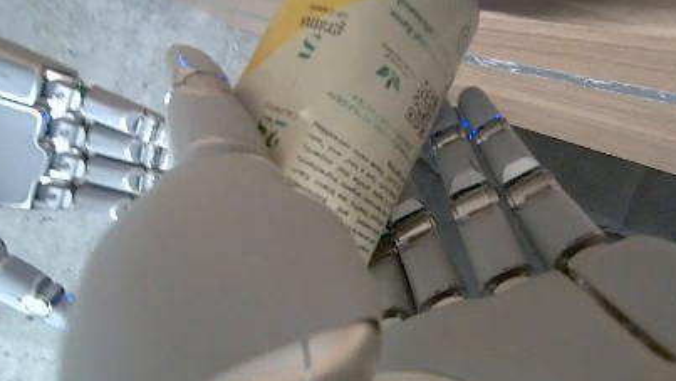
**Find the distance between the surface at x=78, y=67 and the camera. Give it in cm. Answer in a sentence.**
The surface at x=78, y=67 appears at a camera distance of 65.9 centimetres.

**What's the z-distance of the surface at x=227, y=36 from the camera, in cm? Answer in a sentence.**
The camera sees the surface at x=227, y=36 at a depth of 76.9 centimetres.

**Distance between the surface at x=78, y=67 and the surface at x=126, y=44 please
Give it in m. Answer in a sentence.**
Measured point to point, the surface at x=78, y=67 and the surface at x=126, y=44 are 0.078 metres apart.

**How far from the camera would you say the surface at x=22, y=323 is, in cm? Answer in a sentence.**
From where the picture was taken, the surface at x=22, y=323 is about 74.7 centimetres away.

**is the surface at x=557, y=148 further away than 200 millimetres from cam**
Yes

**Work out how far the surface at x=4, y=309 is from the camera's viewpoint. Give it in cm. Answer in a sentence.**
From the viewpoint of this photo, the surface at x=4, y=309 is 72.3 centimetres away.

